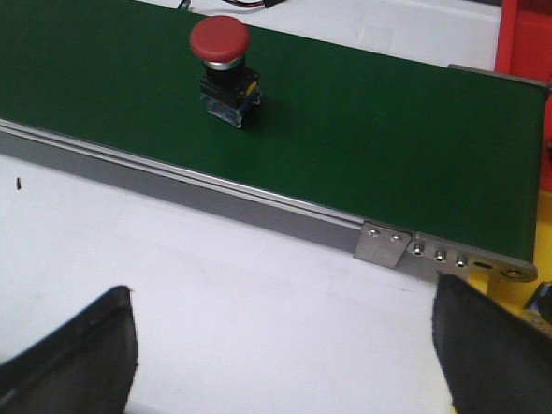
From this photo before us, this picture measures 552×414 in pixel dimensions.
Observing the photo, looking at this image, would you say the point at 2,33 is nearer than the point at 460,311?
No

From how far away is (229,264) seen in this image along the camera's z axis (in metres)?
0.375

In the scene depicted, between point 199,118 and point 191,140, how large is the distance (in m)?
0.021

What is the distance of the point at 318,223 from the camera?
38.8 centimetres

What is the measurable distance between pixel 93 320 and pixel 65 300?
30.7 cm

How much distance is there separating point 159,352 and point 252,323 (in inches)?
2.80

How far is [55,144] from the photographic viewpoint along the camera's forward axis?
14.38 inches

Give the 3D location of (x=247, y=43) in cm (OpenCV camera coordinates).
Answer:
(-1.8, -10.6, 29.5)

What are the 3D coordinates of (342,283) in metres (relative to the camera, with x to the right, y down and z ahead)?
(0.053, 0.060, 0.365)

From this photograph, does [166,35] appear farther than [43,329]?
Yes

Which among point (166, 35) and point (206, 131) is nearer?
point (206, 131)

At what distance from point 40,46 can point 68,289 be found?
20.5cm

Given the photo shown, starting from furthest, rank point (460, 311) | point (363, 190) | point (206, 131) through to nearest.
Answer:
1. point (206, 131)
2. point (363, 190)
3. point (460, 311)

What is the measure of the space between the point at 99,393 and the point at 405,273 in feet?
1.003

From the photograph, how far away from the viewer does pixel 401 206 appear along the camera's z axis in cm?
31.6

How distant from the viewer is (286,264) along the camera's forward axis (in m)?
0.373

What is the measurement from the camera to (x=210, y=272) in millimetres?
373

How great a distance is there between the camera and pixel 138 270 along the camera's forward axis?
0.377 metres

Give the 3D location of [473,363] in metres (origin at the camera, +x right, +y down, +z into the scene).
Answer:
(0.040, 0.032, 0.095)

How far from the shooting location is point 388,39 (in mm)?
475

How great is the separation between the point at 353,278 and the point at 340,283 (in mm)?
11

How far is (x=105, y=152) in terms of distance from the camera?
34.7 centimetres

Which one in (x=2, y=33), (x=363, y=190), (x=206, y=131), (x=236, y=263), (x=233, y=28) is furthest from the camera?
(x=2, y=33)
